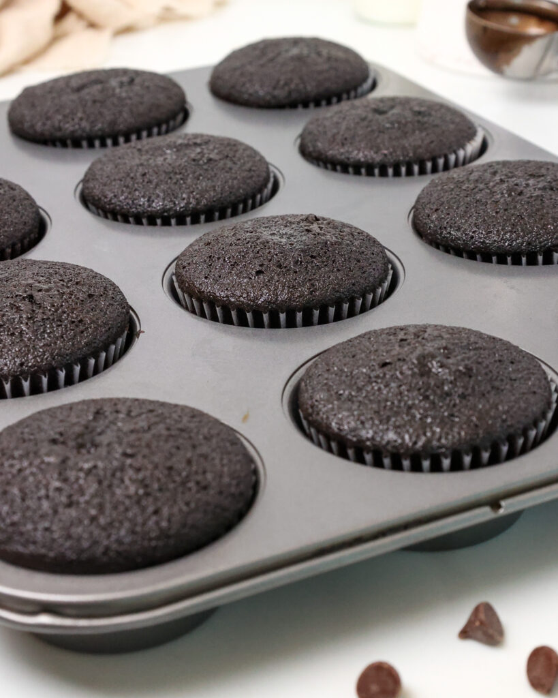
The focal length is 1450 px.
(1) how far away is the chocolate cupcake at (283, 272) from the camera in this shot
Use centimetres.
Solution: about 44.9 centimeters
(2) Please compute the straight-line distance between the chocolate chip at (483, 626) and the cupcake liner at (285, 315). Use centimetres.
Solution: about 12.5 centimeters
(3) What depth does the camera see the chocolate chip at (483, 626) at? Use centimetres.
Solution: about 36.3 centimeters
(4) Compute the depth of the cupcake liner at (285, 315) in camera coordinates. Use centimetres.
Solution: about 44.5 centimeters
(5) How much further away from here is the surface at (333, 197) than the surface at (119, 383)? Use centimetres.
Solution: about 11.0 centimeters
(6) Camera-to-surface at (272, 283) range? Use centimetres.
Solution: about 44.7 centimeters
